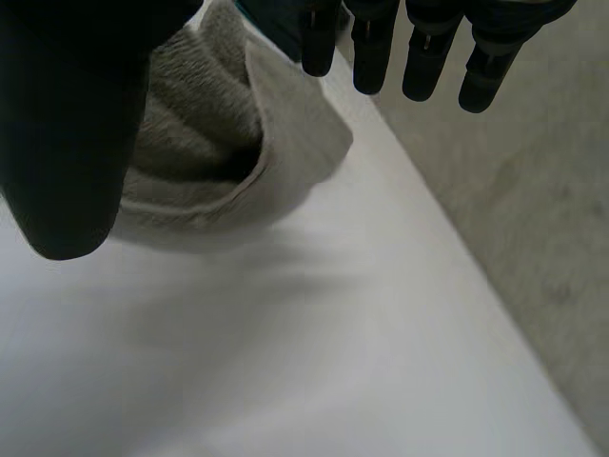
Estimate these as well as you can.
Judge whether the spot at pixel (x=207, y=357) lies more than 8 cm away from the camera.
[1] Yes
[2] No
1
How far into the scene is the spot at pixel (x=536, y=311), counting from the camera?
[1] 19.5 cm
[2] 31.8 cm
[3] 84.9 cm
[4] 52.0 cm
4
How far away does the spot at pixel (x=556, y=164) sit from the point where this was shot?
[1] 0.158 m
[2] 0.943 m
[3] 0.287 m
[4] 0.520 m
4
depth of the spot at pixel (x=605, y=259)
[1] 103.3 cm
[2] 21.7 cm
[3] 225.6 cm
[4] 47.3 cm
4
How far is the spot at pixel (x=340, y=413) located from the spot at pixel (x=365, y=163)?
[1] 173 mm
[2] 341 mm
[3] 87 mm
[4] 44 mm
2
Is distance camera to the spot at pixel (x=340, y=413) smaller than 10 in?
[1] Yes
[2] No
1
